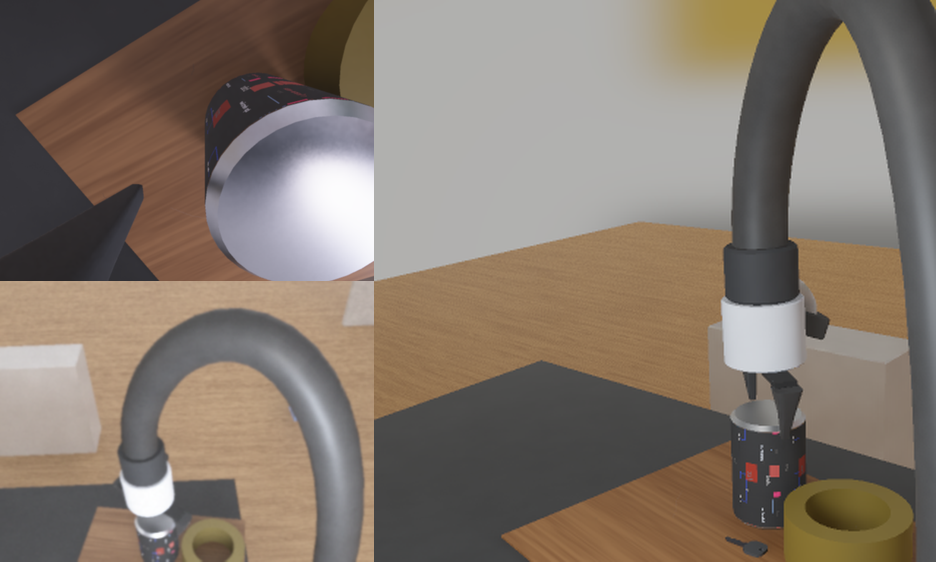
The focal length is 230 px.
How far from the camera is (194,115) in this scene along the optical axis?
0.18 meters

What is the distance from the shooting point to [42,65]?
17.7 centimetres

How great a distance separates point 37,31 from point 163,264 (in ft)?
0.71

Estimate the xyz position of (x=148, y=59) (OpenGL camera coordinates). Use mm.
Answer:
(-26, 57, -167)

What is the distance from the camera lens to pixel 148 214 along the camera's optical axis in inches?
8.38

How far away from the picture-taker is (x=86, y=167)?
0.20 metres

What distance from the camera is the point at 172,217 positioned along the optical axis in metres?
0.21

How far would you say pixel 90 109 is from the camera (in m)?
0.18

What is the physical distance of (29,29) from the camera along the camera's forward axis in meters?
0.17

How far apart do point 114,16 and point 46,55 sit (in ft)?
0.18

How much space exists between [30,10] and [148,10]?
0.08 m

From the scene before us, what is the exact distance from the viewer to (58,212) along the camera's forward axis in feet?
0.73

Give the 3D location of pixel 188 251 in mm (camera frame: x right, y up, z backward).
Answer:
(3, -106, -225)

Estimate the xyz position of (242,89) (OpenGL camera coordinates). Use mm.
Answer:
(29, 26, -115)

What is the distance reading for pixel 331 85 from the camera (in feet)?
0.41
